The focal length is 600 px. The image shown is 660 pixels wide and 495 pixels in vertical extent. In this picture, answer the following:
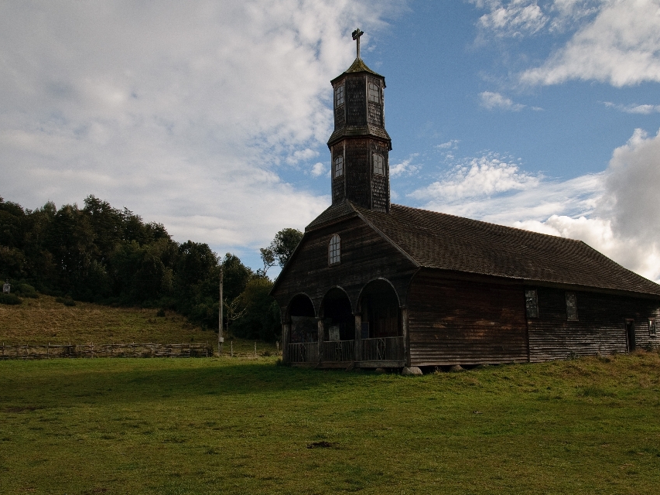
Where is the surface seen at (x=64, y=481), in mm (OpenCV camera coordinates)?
(-4058, 3578, 9136)

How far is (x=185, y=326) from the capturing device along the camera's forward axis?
206ft

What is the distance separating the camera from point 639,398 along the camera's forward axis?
1728 centimetres

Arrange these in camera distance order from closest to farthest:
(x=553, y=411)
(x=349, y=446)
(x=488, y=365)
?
1. (x=349, y=446)
2. (x=553, y=411)
3. (x=488, y=365)

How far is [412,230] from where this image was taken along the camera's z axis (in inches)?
1091

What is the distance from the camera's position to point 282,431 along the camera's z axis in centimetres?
1344

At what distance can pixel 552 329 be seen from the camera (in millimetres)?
28482

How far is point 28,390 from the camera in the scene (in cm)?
2237

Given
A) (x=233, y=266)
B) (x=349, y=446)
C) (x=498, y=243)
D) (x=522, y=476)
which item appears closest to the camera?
(x=522, y=476)

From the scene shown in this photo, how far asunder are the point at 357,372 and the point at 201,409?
9356 mm

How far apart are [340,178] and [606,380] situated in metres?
14.6

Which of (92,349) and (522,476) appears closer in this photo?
(522,476)

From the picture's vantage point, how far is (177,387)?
2318 centimetres

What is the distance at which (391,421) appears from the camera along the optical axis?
14.6m

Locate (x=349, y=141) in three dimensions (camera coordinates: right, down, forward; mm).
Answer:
(944, -5153, 29242)

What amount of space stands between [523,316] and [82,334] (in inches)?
1651

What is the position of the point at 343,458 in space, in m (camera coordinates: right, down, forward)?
(0.24, 3.70, 10.51)

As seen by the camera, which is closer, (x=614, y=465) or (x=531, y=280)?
(x=614, y=465)

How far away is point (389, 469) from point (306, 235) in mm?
20664

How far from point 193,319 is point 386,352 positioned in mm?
46192

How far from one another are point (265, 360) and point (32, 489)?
29.7 meters

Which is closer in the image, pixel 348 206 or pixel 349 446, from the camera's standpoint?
pixel 349 446

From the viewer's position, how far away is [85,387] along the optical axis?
23.1 meters
